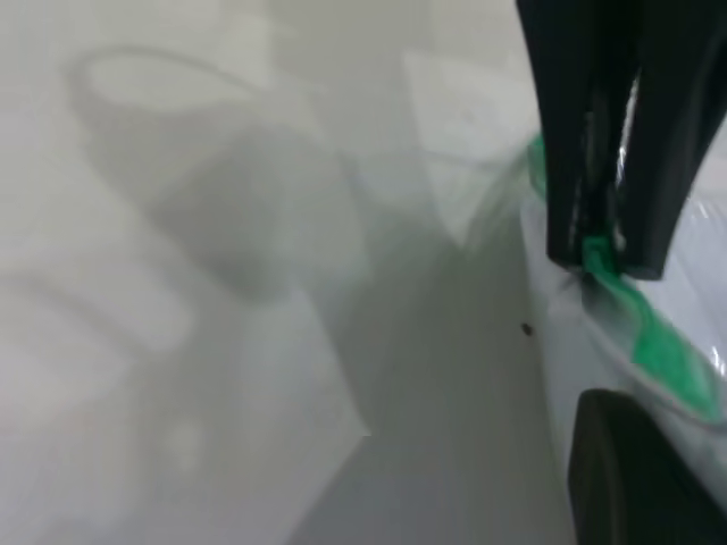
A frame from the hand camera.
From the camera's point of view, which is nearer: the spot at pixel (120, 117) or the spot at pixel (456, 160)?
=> The spot at pixel (120, 117), it seems.
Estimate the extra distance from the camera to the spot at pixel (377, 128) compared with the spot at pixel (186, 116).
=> About 1.7 in.
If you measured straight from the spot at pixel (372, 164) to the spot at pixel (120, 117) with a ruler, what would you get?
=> Just about 3.9 in.
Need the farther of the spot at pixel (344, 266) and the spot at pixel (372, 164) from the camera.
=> the spot at pixel (372, 164)
